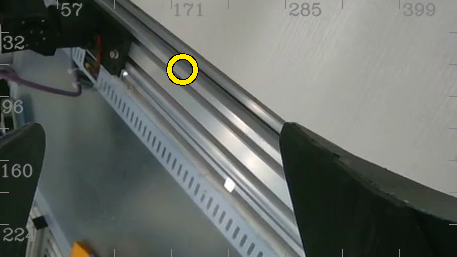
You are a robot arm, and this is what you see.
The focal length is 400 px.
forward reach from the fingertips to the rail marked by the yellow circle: 8.6 in.
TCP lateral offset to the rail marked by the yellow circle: 0.7 in right.
